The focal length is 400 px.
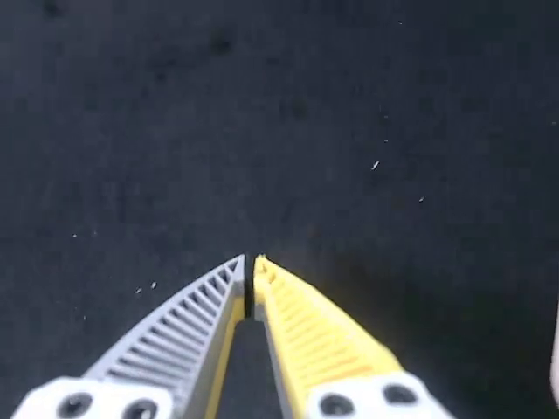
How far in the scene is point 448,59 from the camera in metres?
0.189

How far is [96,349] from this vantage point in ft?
0.559

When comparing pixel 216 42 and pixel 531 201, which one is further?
pixel 216 42

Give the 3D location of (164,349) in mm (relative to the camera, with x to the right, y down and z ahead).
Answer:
(-23, 32, 88)

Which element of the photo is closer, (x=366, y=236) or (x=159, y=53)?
(x=366, y=236)

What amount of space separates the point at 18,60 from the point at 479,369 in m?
0.287

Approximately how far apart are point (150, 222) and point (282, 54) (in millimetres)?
109

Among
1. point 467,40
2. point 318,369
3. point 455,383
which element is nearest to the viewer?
point 318,369

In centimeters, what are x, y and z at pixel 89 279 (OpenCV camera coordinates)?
(-8.2, 3.4, 18.2)

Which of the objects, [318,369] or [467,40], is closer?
[318,369]

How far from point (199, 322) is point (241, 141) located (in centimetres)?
11.3

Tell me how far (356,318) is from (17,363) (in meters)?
0.149

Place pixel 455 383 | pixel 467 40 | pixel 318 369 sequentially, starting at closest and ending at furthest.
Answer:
pixel 318 369, pixel 455 383, pixel 467 40

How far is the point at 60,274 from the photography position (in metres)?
0.186

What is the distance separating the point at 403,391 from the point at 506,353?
3.62 inches

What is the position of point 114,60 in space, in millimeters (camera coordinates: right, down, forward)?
(-88, -82, 227)

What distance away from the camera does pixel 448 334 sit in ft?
0.486

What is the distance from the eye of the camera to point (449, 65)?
18.8cm

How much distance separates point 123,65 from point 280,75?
0.299ft

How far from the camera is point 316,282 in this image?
163mm

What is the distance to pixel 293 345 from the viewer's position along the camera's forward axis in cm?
9.2

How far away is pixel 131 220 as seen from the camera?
18.9cm

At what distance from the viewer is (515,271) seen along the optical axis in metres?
0.152
